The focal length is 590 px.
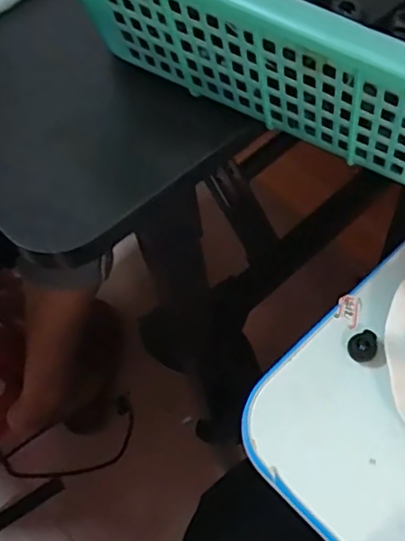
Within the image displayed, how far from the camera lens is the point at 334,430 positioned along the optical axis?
33.7 cm

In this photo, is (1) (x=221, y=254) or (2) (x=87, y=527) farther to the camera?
(2) (x=87, y=527)

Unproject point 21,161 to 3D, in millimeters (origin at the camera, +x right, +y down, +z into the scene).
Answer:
(-91, -55, 326)

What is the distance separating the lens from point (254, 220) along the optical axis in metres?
0.524

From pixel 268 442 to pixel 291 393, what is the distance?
0.106 feet

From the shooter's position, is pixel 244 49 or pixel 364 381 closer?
pixel 244 49

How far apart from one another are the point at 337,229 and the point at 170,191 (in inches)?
11.07

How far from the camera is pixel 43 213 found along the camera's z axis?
12.22 inches

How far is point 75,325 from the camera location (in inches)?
33.72

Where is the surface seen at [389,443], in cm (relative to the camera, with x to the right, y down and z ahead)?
(10.9, 10.1, 32.7)

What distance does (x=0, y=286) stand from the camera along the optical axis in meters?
1.153

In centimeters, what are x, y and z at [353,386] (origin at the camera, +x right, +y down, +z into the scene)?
(9.2, 7.1, 34.7)

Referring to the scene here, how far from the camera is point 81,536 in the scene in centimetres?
93.9

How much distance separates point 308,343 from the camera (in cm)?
36.2

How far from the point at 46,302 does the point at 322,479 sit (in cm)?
55.5

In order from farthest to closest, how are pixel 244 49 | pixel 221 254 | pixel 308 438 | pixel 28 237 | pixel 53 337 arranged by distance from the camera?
pixel 53 337 > pixel 221 254 > pixel 308 438 > pixel 28 237 > pixel 244 49

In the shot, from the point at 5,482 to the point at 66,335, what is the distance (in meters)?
0.315

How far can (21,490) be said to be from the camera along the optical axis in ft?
3.275

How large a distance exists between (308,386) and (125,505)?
2.245 feet

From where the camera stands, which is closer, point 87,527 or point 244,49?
point 244,49

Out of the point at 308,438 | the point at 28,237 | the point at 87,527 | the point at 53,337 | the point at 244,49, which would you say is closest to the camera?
the point at 244,49

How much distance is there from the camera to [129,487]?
3.074 feet

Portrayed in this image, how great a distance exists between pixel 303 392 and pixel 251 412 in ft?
0.110
